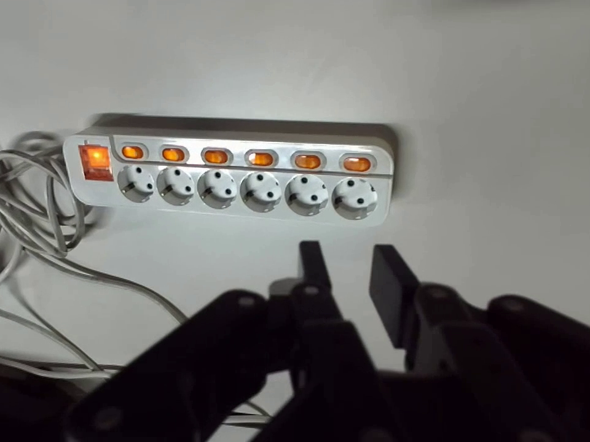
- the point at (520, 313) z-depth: 12.0 centimetres
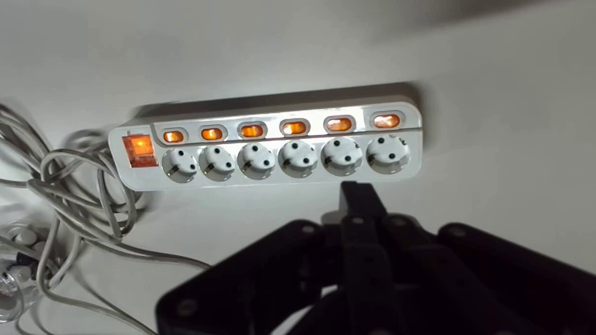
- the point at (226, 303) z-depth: 8.8 centimetres
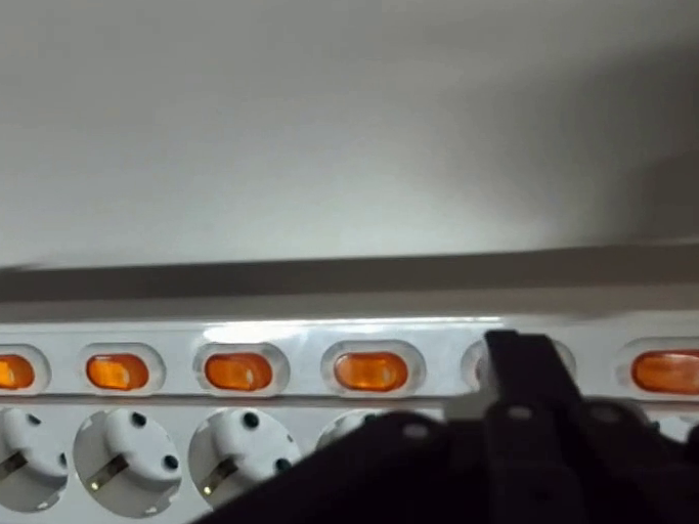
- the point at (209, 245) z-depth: 26.4 centimetres
